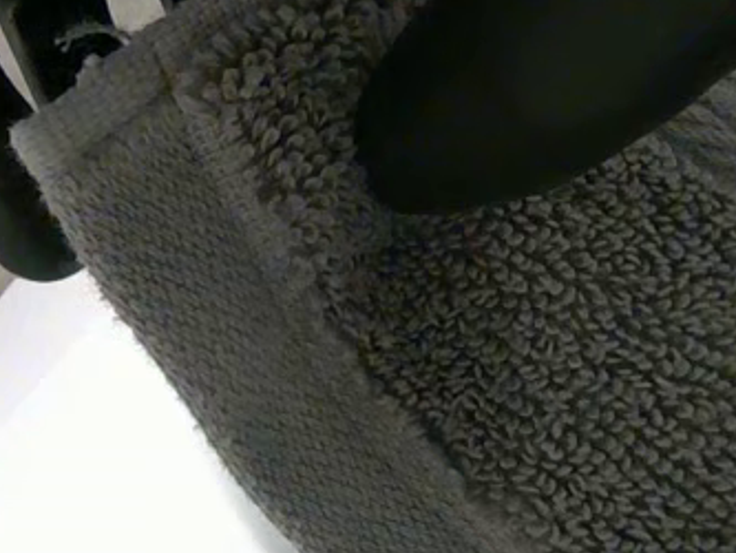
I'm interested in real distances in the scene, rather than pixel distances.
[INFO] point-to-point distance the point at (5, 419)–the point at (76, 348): 5.0 centimeters
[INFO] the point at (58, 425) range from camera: 35.2 centimeters
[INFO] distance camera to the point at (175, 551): 24.3 centimeters
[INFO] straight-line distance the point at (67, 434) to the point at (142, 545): 10.3 centimeters
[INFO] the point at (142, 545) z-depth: 25.6 centimeters
